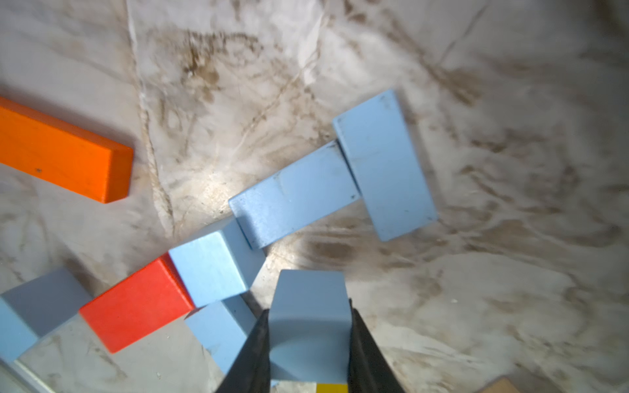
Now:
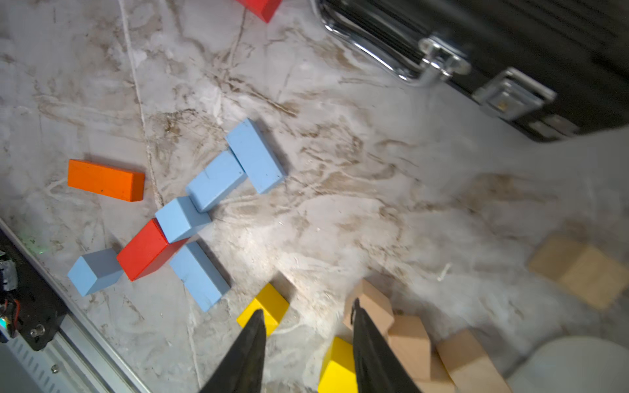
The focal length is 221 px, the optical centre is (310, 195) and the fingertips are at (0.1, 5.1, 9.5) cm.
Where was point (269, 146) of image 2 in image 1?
[418, 155]
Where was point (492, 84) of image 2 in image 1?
out of view
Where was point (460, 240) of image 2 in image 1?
out of view
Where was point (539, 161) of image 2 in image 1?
out of view
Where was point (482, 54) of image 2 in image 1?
out of view
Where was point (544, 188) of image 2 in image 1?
out of view
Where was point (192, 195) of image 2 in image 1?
[245, 218]
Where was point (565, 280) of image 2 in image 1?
out of view
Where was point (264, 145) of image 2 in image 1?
[414, 155]
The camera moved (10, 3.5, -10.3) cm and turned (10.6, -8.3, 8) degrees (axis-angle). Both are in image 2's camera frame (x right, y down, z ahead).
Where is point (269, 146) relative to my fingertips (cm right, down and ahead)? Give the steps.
Same point in image 1: (418, 155)
Lens distortion: small
Corrected for the turn = (418, 155) rotated by (-10.6, 8.3, -8) degrees = (453, 177)
Parallax in x = 453 - 269 = 184 px
Pixels from centre = 453 - 310 = 143 px
Depth = (focal length * move right - pixels from centre * move ahead) / parallax = (221 * 10 - 143 * (-10.3)) / 184 = (2210 - (-1472.9)) / 184 = 3682.9 / 184 = 20.0 cm
Right of the camera ≈ -3.7 cm
Down from the camera ≈ -4.2 cm
From the fingertips = (right, down, depth) - fingertips = (-3.7, -4.2, 20.0) - (0.1, 5.1, 9.5) = (-3.8, -9.3, 10.5) cm
Would closing now pinch that exact spot? no
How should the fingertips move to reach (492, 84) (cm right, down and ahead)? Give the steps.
Same point in image 1: out of view, so can't triangulate
Depth by eye ≈ 13.4 cm
Right of the camera ≈ 11.1 cm
Down from the camera ≈ -6.3 cm
From the fingertips = (right, down, depth) - fingertips = (11.1, -6.3, 13.4) - (0.1, 5.1, 9.5) = (11.0, -11.4, 3.9) cm
Would closing now pinch that exact spot? no
